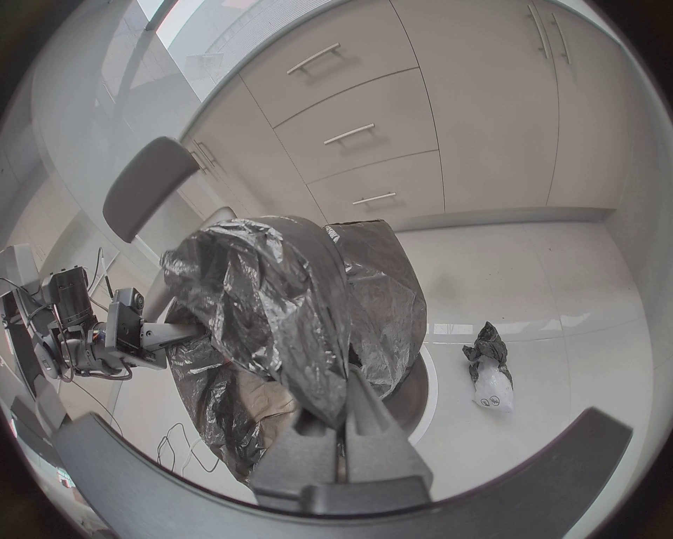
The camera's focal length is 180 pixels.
From the viewpoint of this photo, the spot at (x=333, y=116) is 40.7 cm away.
From the viewpoint of this photo, the spot at (x=399, y=168) is 48.2 cm away.
From the viewpoint of this photo, the spot at (x=240, y=173) is 63.4 cm away.
From the viewpoint of this photo, the spot at (x=344, y=138) is 45.4 cm away.
From the viewpoint of this photo, the spot at (x=410, y=185) is 51.7 cm away.
From the viewpoint of this photo, the spot at (x=485, y=304) is 42.2 cm away.
